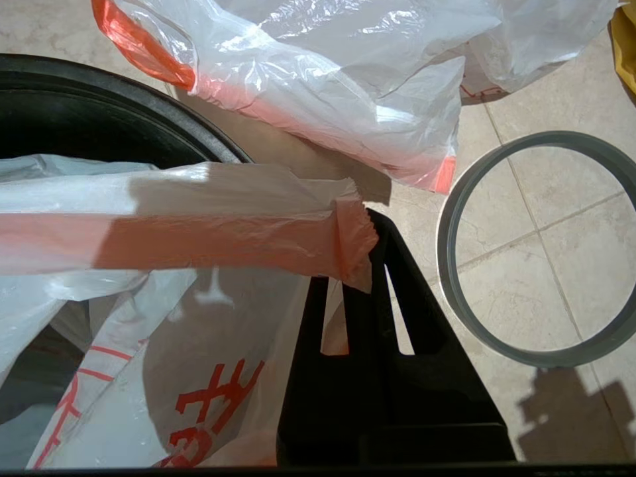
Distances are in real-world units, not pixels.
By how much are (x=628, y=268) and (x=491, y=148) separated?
0.210 m

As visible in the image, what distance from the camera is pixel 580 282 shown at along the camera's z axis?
0.478 metres

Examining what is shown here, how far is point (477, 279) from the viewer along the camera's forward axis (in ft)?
1.534

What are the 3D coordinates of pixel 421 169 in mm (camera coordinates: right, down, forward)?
(63, -43, 268)

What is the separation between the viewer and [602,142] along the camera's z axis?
1.511 ft

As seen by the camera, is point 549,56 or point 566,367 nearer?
point 549,56

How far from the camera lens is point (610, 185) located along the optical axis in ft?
1.567

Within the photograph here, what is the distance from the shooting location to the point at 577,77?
1.538 feet

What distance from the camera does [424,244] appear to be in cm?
46.1

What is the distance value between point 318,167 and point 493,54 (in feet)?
0.624

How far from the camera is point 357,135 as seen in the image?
232 millimetres

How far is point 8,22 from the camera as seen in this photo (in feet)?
1.503

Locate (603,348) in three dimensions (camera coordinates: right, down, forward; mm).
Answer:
(312, 121, 467)

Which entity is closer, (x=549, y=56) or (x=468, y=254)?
(x=549, y=56)

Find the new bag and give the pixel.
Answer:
(112, 232)

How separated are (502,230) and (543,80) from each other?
16.7 centimetres
